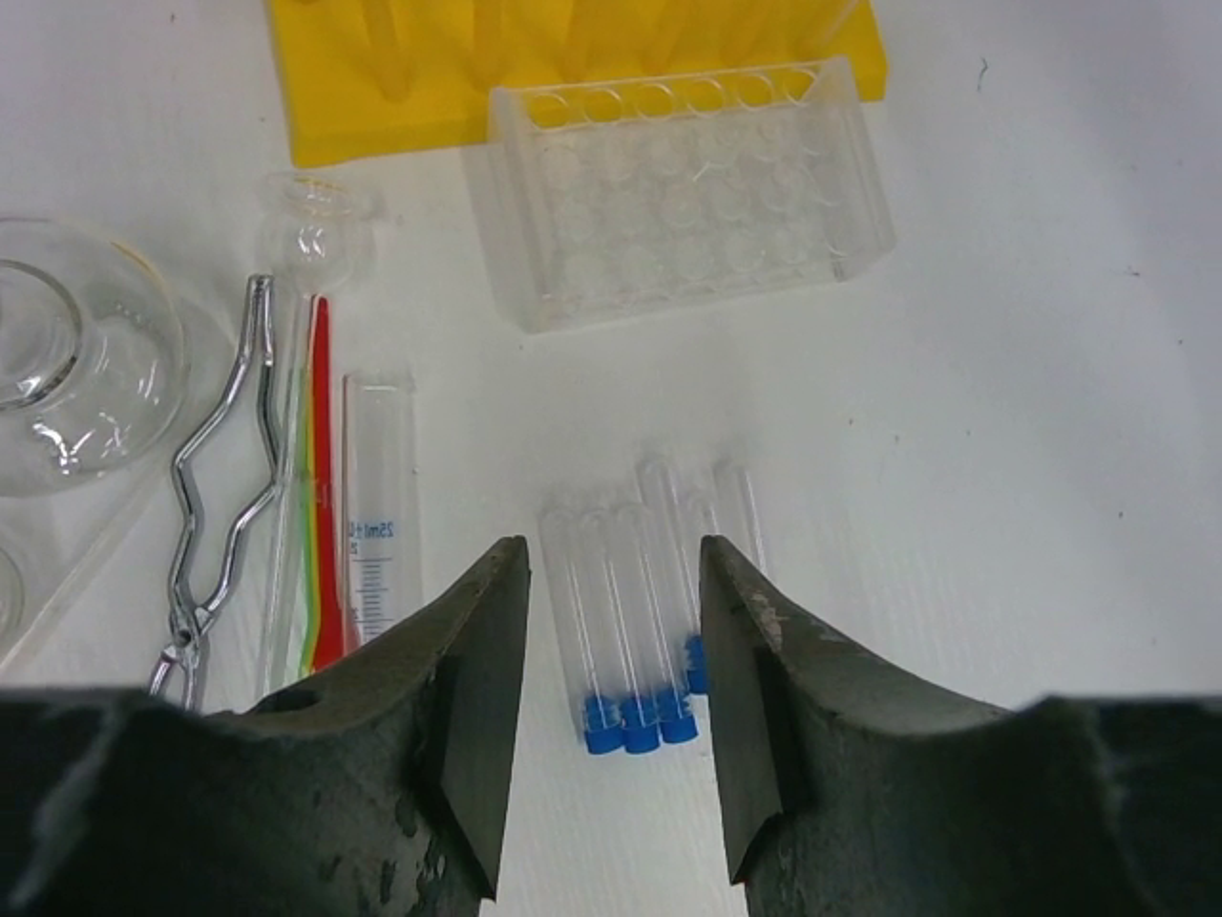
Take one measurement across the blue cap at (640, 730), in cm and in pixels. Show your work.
Real size ≈ 1.8 cm
Edge pixels: (636, 698), (643, 753)
Apparent size = √((643 − 636)² + (753 − 698)²) = 55 px
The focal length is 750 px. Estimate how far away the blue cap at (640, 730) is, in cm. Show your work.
Distance = focal length × real size ÷ apparent size = 750 × 1.8 ÷ 55 = 24.5 cm
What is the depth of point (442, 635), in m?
0.094
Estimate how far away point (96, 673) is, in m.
0.231
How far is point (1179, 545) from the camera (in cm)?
31.9
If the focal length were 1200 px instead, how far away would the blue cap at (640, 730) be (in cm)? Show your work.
Distance = focal length × real size ÷ apparent size = 1200 × 1.8 ÷ 55 = 39.3 cm
